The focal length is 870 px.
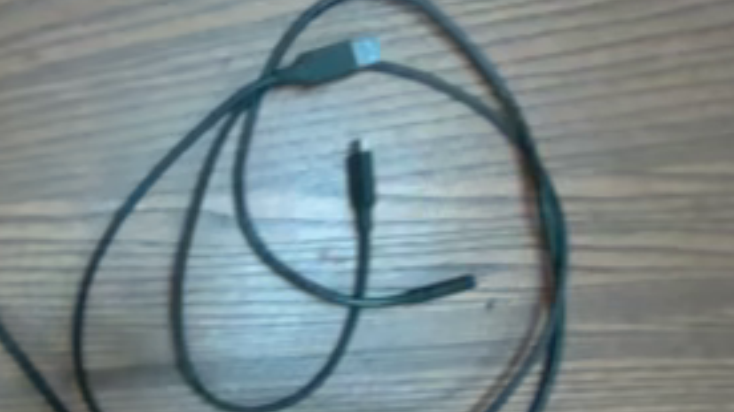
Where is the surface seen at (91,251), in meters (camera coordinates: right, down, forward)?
(-0.119, 0.019, 0.363)

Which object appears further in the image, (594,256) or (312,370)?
(594,256)

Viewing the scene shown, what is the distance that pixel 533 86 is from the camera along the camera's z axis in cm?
41.3

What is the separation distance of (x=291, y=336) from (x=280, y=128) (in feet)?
0.301

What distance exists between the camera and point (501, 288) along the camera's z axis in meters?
0.397

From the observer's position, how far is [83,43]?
0.375m

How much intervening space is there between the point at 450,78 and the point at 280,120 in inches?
3.16

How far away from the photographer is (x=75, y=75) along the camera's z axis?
372 millimetres

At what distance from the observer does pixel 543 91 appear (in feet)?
1.356

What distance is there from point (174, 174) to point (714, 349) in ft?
0.845

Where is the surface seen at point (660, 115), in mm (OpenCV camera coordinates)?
(134, -41, 423)

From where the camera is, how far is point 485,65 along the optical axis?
40.8 cm

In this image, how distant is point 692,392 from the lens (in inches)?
16.06

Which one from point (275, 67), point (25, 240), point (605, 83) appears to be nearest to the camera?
point (25, 240)

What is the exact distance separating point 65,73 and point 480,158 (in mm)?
189

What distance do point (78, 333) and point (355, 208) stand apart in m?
0.133

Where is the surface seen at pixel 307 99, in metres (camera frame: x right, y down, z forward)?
(-0.028, -0.047, 0.391)

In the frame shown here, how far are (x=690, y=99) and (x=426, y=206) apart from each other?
0.135m

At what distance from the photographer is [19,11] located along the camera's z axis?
1.217ft

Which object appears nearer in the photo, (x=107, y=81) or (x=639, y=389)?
(x=107, y=81)

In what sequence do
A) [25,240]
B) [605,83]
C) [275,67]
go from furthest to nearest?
[605,83], [275,67], [25,240]

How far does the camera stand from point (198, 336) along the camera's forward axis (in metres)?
0.367

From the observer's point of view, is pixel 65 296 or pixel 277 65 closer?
pixel 65 296
